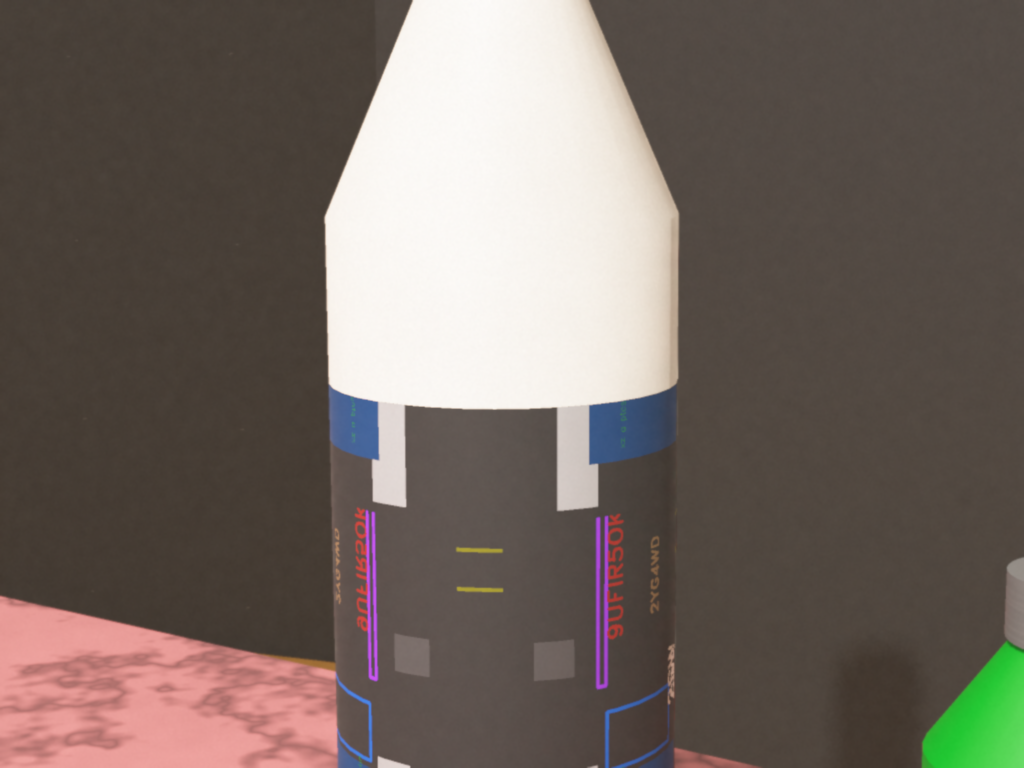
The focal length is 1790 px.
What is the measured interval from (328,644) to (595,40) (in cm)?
287.9

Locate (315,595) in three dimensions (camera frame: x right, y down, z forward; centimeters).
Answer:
(-34.8, 37.5, 317.3)

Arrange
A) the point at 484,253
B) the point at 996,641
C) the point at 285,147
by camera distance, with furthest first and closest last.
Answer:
the point at 285,147 > the point at 996,641 > the point at 484,253

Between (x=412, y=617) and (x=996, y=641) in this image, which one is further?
(x=996, y=641)

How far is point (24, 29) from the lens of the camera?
3.206 m

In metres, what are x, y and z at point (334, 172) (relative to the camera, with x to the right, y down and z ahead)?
(-0.301, -0.358, 3.034)

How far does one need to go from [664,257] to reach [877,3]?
0.496 metres

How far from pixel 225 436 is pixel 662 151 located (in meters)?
2.374

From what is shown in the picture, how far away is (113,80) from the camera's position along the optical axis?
315.8 cm

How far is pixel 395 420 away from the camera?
0.362 meters

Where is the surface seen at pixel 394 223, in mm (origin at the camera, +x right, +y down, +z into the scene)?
(-23, -32, 356)

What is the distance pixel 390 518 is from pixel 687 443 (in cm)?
55.7

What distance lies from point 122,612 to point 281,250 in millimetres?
766

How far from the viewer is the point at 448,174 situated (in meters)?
0.354

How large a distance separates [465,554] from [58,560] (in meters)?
3.125

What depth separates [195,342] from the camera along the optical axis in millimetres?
3180

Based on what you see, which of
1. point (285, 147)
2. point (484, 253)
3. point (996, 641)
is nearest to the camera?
point (484, 253)

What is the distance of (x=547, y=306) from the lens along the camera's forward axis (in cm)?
35.3

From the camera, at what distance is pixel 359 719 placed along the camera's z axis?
0.382 metres

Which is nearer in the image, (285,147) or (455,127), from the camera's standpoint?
(455,127)

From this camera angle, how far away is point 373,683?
0.377 m

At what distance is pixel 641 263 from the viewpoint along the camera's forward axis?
363 mm
